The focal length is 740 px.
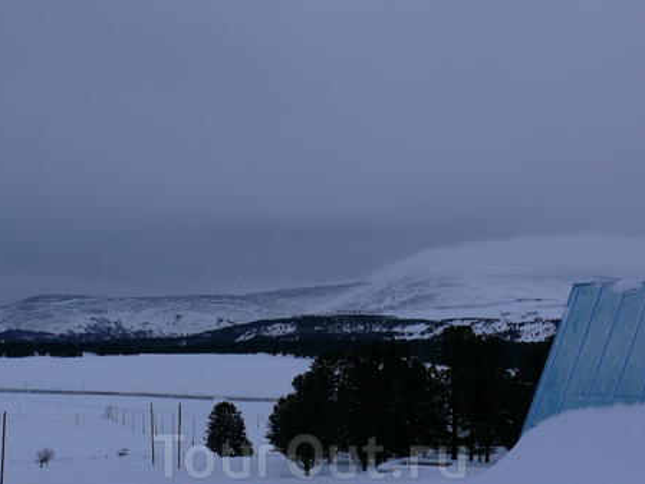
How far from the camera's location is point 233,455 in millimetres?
65739

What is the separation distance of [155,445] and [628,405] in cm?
6162

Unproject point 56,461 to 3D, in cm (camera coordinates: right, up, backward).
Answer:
(-2120, -1753, -5852)

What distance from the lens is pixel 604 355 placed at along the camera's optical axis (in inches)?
789

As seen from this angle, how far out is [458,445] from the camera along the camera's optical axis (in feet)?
177

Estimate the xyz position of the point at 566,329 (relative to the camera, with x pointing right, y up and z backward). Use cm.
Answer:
(739, -265, -2248)

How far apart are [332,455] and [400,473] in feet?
35.3

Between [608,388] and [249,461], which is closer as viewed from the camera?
[608,388]

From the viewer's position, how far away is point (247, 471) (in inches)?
1968

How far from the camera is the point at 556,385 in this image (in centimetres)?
2146

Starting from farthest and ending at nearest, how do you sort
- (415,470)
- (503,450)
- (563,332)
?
(503,450)
(415,470)
(563,332)

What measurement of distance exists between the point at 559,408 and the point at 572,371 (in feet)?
3.98

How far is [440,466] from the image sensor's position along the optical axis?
4492cm

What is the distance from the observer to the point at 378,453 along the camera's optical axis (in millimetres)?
48702

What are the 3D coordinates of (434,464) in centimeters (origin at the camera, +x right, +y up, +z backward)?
(722, -1437, -4780)

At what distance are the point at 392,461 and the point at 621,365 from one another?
36.5m

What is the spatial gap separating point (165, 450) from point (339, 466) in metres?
19.9

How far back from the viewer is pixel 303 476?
4817 cm

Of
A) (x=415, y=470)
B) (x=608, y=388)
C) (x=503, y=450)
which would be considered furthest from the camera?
(x=503, y=450)

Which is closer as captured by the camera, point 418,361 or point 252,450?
point 418,361

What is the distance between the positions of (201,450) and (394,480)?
2929 cm

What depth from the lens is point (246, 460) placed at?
55.7 metres

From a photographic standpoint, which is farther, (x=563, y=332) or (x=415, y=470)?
(x=415, y=470)
